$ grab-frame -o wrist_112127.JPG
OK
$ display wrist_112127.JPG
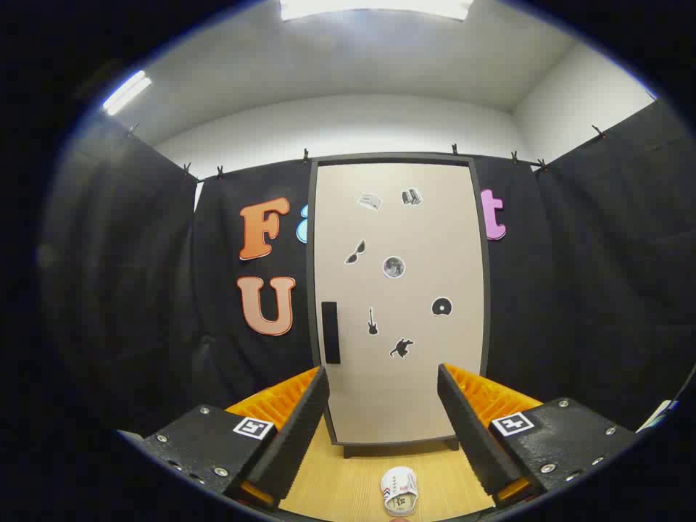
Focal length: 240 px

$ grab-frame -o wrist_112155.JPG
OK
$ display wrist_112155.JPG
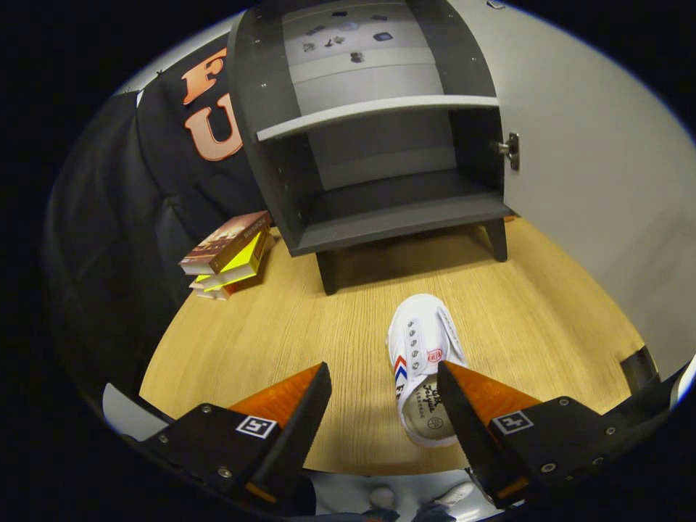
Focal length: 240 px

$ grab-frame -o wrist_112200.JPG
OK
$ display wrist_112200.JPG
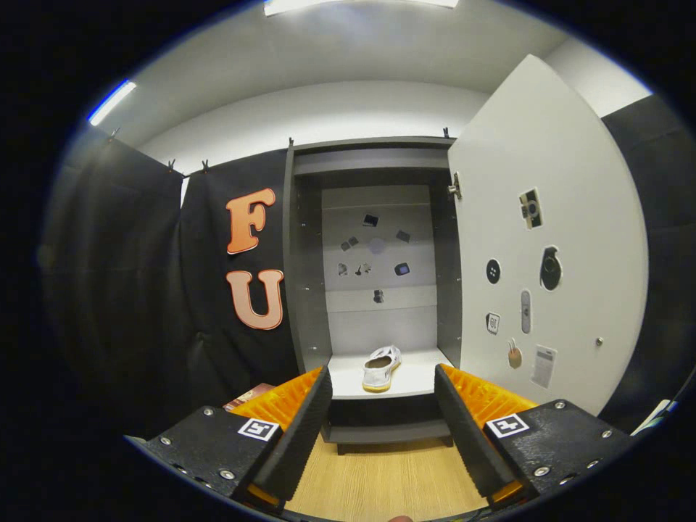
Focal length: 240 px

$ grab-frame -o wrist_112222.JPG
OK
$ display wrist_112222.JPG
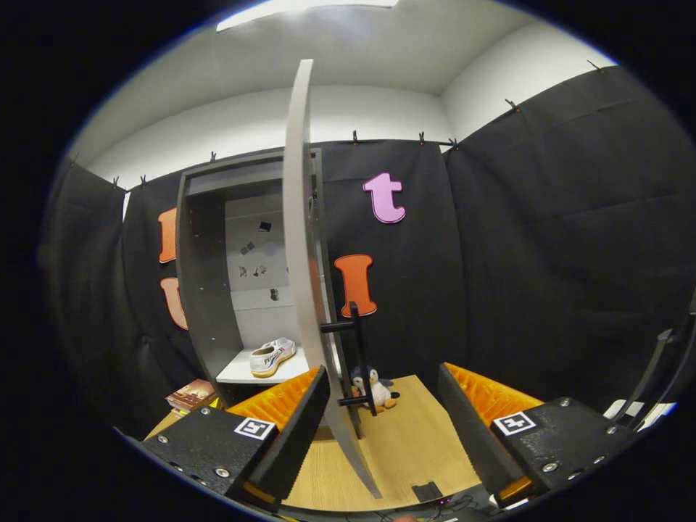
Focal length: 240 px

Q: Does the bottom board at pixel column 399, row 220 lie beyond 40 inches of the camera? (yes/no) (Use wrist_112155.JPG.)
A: no
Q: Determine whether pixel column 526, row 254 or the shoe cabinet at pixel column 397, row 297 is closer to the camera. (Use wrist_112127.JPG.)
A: the shoe cabinet at pixel column 397, row 297
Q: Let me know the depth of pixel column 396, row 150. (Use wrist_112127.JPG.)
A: 49 inches
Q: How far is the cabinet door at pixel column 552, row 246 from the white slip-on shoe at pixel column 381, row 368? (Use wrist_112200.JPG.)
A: 17 inches
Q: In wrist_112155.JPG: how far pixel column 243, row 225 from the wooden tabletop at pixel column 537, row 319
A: 27 inches
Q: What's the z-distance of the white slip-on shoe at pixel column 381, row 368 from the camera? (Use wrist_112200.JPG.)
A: 18 inches
